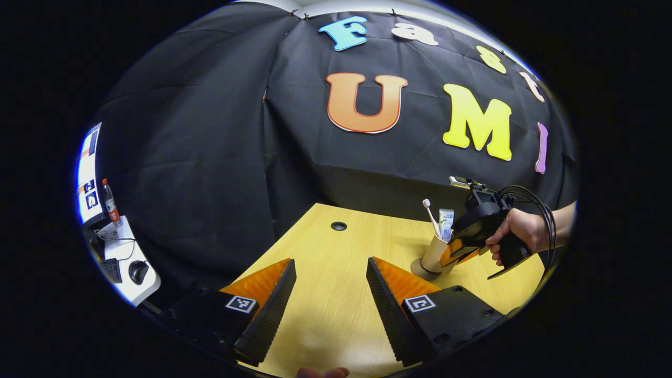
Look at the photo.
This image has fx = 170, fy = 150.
### Give me the direct distance from the surface at 238,222 to the surface at 317,155. [centimeters] Number only.
42.8

### Report the point-to-point distance between the cream cup located at 433,253 and the surface at 232,196. [centimeters] Number only.
65.5

